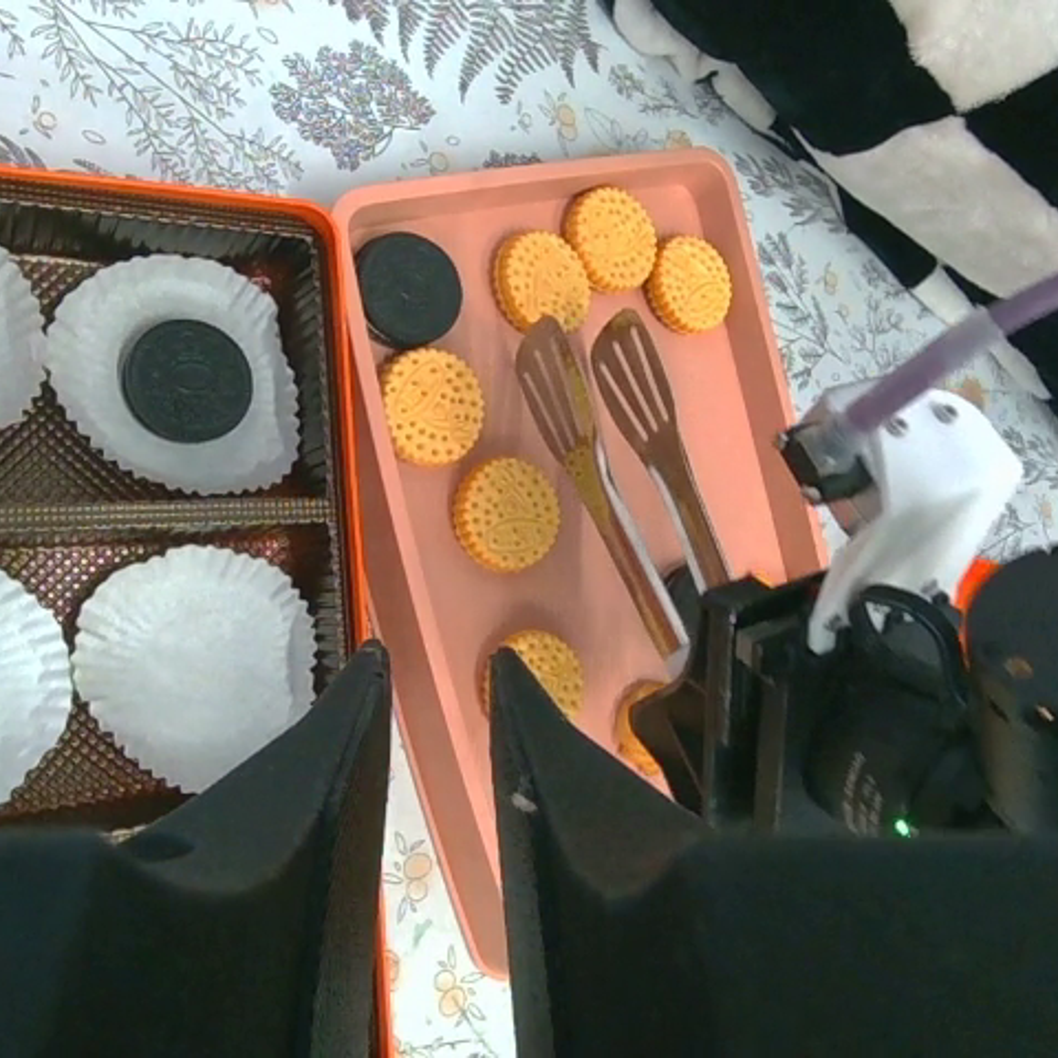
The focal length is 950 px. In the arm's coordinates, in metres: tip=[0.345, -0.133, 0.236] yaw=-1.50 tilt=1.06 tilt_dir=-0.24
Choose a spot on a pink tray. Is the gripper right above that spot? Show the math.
Pink tray: pixel (448, 607)
Where the gripper would land: (152, 647)
Gap right in the picture ≈ 0.116 m
Gap up in the picture ≈ 0.017 m
Picture right, in the arm's axes = (cos(yaw), sin(yaw)) = (cos(-1.50), sin(-1.50)) = (0.071, -0.997)
Picture up, in the arm's axes = (-sin(yaw), cos(yaw)) = (0.997, 0.071)
Move = gap right × picture right + gap up × picture up = 0.116 × (0.071, -0.997) + 0.017 × (0.997, 0.071) = (0.025, -0.114) m
Goal = tip + move = (0.345, -0.133) + (0.025, -0.114) = (0.370, -0.247) m
Length of the move = √(0.025² + (-0.114)²) = 0.117 m
Lined up (within 0.02 m)? 0.117 ≥ 0.02, so no
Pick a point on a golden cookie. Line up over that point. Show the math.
Golden cookie: pixel (508, 516)
Where the gripper would land: (152, 647)
Gap right in the picture ≈ 0.139 m
Gap up in the picture ≈ 0.055 m
Picture right, in the arm's axes = (cos(yaw), sin(yaw)) = (cos(-1.50), sin(-1.50)) = (0.071, -0.997)
Picture up, in the arm's axes = (-sin(yaw), cos(yaw)) = (0.997, 0.071)
Move = gap right × picture right + gap up × picture up = 0.139 × (0.071, -0.997) + 0.055 × (0.997, 0.071) = (0.065, -0.135) m
Goal = tip + move = (0.345, -0.133) + (0.065, -0.135) = (0.410, -0.268) m
Length of the move = √(0.065² + (-0.135)²) = 0.150 m
Lined up before moving (within 0.02 m)? 0.150 ≥ 0.02, so no
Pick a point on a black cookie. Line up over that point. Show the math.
Black cookie: pixel (408, 285)
Where the gripper would land: (152, 647)
Gap right in the picture ≈ 0.089 m
Gap up in the picture ≈ 0.144 m
Picture right, in the arm's axes = (cos(yaw), sin(yaw)) = (cos(-1.50), sin(-1.50)) = (0.071, -0.997)
Picture up, in the arm's axes = (-sin(yaw), cos(yaw)) = (0.997, 0.071)
Move = gap right × picture right + gap up × picture up = 0.089 × (0.071, -0.997) + 0.144 × (0.997, 0.071) = (0.150, -0.079) m
Goal = tip + move = (0.345, -0.133) + (0.150, -0.079) = (0.495, -0.212) m
Length of the move = √(0.150² + (-0.079)²) = 0.170 m
Lined up before moving (within 0.02 m)? 0.170 ≥ 0.02, so no
